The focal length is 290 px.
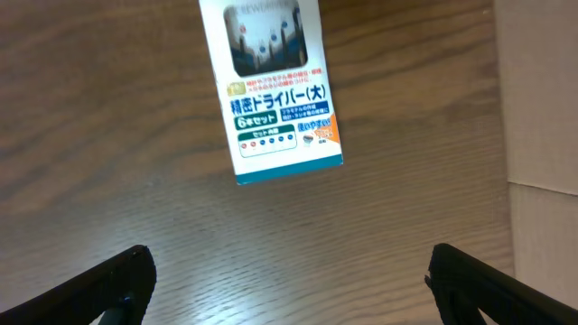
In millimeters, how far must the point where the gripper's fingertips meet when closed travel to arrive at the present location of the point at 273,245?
140

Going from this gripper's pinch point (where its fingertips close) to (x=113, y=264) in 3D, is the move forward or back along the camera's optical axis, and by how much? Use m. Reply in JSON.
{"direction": "back", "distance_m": 0.018}

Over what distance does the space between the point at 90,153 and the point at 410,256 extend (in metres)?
0.261

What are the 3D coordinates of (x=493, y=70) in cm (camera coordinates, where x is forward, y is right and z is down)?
(23.2, 16.6, -7.2)

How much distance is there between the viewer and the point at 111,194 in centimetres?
21.1

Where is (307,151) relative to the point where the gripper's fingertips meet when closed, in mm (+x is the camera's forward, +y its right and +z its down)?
(106, 15, -42)

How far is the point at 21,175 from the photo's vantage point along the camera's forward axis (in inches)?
7.97

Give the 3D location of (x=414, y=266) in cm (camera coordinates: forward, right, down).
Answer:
(24.7, 10.9, 9.0)

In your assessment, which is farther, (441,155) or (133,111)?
(441,155)

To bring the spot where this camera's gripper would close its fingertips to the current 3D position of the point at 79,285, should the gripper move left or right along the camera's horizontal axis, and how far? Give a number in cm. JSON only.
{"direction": "left", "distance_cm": 4.6}

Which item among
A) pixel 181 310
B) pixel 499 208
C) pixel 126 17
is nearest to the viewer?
pixel 126 17

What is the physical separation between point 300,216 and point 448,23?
187 mm

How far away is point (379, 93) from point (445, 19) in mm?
76

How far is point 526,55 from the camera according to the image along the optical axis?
214 millimetres

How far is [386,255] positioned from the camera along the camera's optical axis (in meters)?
0.243

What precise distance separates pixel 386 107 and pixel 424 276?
148mm

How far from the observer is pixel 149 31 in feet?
0.656

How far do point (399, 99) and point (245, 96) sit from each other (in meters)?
0.120

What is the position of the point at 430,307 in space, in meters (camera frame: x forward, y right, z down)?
(0.254, 0.126, 0.128)

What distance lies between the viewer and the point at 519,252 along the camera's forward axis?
0.834 ft

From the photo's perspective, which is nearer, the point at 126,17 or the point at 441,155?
the point at 126,17

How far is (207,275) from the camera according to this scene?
0.748ft

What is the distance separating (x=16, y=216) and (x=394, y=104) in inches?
11.33

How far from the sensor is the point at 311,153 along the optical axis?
0.660ft

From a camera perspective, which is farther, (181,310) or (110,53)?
(181,310)

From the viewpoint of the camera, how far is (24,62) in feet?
0.636

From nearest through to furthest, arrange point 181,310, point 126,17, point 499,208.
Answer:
1. point 126,17
2. point 181,310
3. point 499,208
